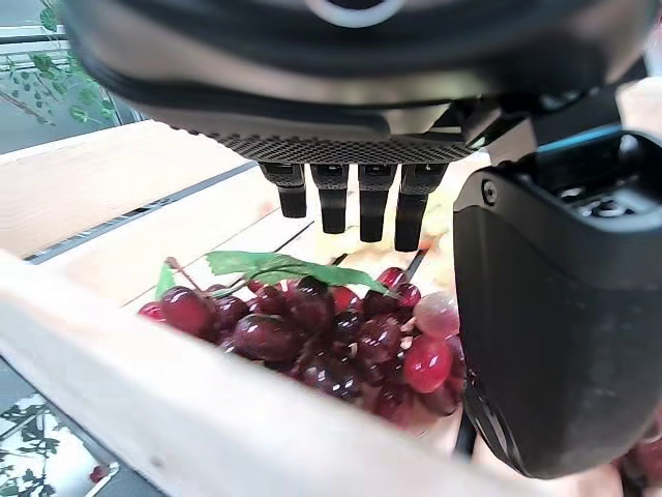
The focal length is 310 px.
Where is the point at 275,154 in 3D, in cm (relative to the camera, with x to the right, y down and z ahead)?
(-1.9, -2.8, 8.3)

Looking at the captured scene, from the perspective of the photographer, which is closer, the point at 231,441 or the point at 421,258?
the point at 231,441

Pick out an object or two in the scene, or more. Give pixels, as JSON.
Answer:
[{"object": "red grapes", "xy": [321, 343]}]

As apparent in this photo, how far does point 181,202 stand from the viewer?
300mm

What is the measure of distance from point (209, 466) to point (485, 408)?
80 millimetres

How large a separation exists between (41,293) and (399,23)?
138mm

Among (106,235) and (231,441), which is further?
(106,235)

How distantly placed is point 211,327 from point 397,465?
0.10m

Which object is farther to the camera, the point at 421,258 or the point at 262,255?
the point at 421,258

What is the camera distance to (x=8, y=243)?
0.20 meters

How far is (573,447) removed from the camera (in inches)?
2.57

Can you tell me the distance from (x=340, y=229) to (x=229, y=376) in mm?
95

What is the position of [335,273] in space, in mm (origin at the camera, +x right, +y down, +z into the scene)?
(-5, 6, 140)

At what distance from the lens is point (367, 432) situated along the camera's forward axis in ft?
0.22

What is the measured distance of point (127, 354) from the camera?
0.09 metres

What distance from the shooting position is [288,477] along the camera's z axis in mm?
68

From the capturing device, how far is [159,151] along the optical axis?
0.28 meters

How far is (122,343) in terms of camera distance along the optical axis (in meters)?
0.09
